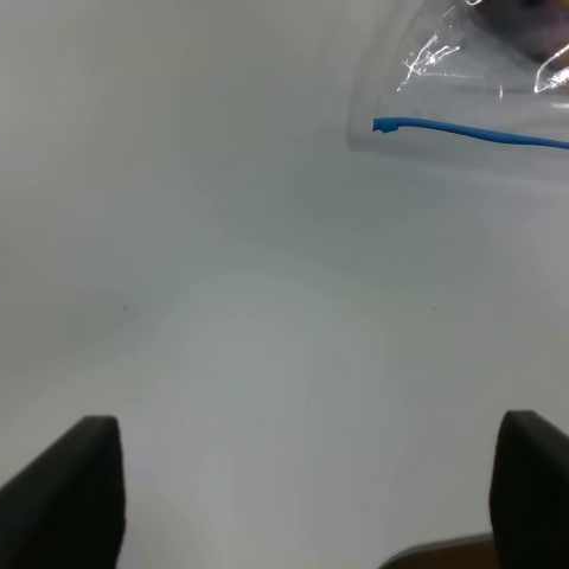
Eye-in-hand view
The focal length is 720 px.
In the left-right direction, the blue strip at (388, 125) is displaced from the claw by 70 mm right.
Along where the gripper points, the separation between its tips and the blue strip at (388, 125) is 432 mm.
